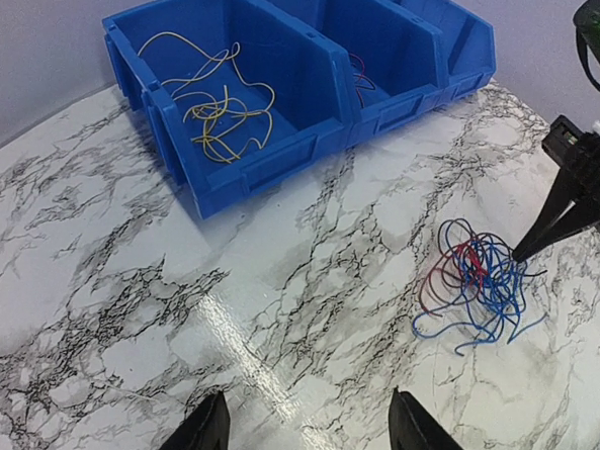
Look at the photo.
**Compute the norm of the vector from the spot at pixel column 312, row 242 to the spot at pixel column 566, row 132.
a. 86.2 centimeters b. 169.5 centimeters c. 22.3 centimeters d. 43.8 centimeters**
c

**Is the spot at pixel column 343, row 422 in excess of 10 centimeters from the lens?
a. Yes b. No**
a

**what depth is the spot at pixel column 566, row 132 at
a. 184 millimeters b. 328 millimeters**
a

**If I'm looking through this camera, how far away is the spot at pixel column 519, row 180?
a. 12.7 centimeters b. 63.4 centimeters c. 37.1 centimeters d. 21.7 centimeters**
c

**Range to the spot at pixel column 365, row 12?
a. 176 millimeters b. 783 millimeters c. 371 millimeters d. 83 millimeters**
c

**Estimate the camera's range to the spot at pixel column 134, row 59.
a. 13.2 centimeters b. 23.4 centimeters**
b

